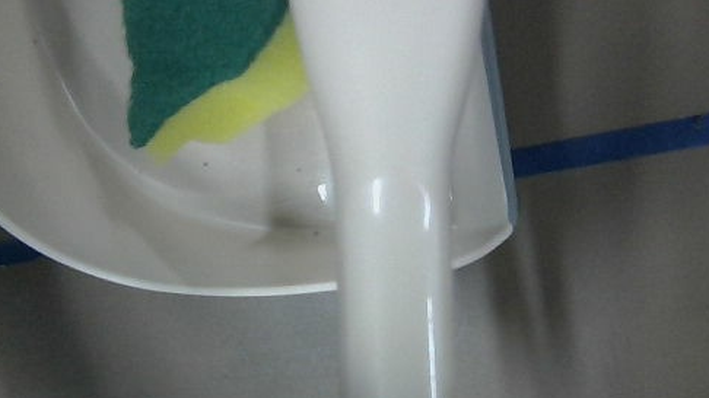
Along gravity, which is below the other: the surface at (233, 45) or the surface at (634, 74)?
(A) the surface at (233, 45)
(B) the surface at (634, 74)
B
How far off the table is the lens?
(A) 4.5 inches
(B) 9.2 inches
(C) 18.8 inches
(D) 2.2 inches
B
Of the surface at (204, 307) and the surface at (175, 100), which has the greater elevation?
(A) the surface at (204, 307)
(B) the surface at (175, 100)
B
